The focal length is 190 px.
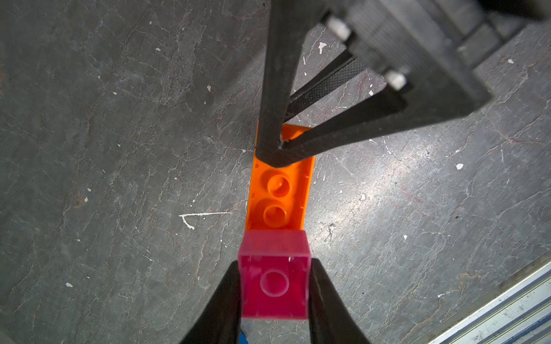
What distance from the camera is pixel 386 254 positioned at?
240 millimetres

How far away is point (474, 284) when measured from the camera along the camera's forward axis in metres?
0.239

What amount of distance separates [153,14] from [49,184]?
245 millimetres

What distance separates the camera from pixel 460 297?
0.798 feet

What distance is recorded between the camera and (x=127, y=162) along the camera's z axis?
241 mm

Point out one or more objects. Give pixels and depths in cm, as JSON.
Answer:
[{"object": "dark tabletop", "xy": [119, 149], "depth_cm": 23.9}, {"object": "orange brick", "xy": [279, 197], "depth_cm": 10.6}, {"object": "pink brick", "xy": [274, 297], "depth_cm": 8.1}]

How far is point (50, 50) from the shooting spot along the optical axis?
22.5 cm

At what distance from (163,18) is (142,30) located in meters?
0.027

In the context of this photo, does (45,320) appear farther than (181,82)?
Yes

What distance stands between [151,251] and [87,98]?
7.68 inches

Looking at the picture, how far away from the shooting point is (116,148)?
0.239m

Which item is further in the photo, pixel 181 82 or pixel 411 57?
pixel 181 82

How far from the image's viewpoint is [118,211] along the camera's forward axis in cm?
25.3

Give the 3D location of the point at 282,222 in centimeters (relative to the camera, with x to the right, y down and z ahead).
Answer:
(0.4, 3.0, 10.7)

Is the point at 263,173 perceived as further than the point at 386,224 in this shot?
No

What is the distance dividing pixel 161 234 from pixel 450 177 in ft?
1.185

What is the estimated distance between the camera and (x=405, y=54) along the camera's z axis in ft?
0.160

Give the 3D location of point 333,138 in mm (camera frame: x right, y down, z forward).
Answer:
(24, -10, 80)
